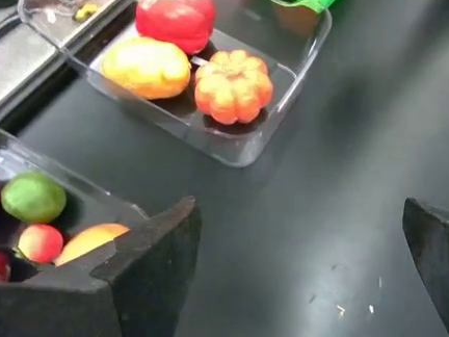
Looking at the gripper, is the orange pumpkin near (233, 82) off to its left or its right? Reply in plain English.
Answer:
The side of the gripper that the orange pumpkin near (233, 82) is on is the left.
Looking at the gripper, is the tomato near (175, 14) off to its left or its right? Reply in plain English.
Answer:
The side of the gripper that the tomato near (175, 14) is on is the left.
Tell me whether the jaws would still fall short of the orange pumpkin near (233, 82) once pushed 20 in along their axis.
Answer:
No
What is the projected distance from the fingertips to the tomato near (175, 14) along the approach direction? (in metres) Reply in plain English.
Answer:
Ignoring sideways offset, the tomato near (175, 14) is ahead of the fingertips along the gripper's axis by 0.283 m.
